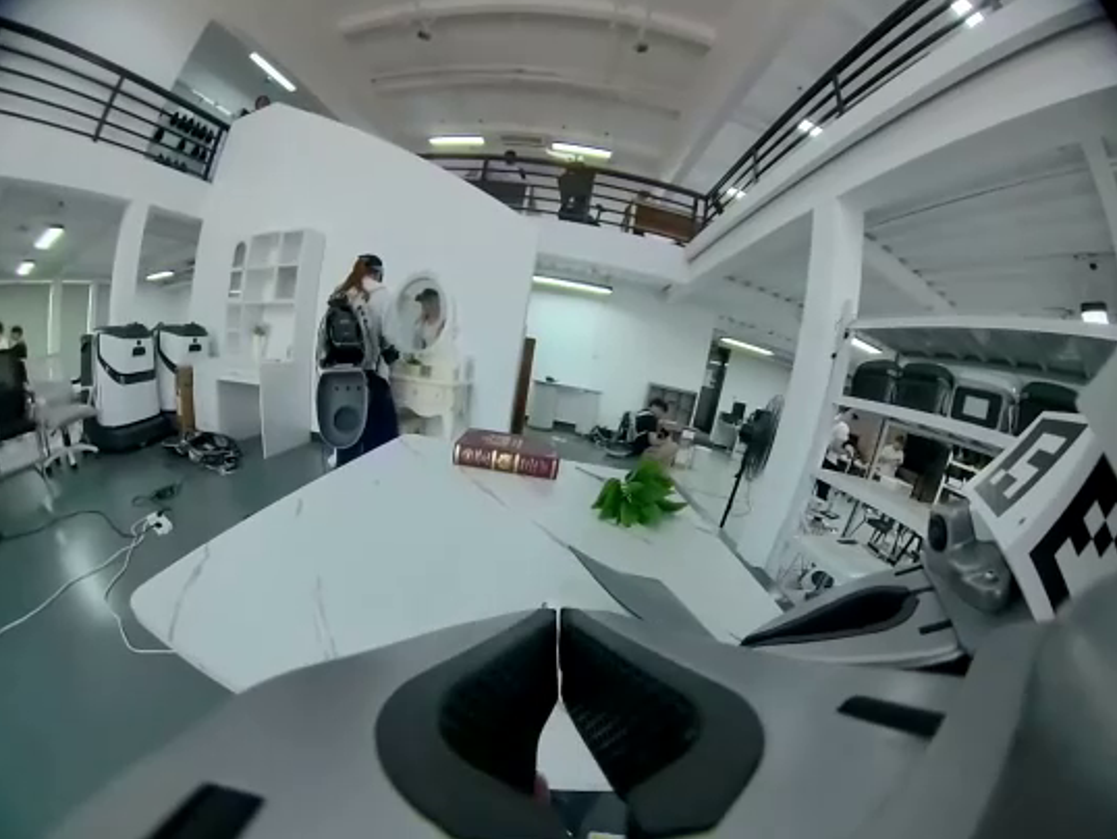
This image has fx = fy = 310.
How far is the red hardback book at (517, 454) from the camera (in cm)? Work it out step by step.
True size ~ 21.6 cm
Opposite edges: (456, 445), (556, 460)
Size in the image = sqrt((556 - 456)**2 + (460 - 445)**2) = 101 px
Depth = focal length * true size / size in the image = 310 * 21.6 / 101 = 66.3 cm
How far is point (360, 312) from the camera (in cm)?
156.9
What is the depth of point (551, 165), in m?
3.418
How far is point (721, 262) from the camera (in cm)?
278.3
